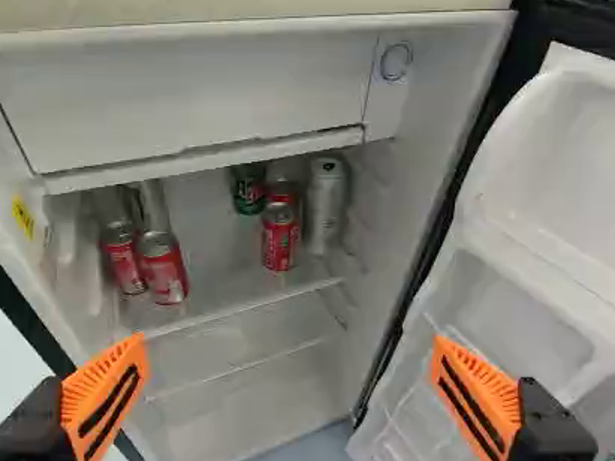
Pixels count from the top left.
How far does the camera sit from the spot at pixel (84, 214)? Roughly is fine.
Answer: 0.47 meters
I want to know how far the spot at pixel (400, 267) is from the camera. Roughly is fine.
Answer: 0.50 meters
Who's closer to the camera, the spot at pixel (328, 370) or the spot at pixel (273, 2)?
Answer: the spot at pixel (273, 2)
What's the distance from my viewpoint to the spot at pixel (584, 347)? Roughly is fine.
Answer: 0.29 meters
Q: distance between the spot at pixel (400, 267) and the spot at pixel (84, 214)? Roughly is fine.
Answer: 0.44 meters
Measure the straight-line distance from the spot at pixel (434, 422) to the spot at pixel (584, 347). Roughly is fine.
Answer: 0.23 meters
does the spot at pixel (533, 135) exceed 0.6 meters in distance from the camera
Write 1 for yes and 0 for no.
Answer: 0
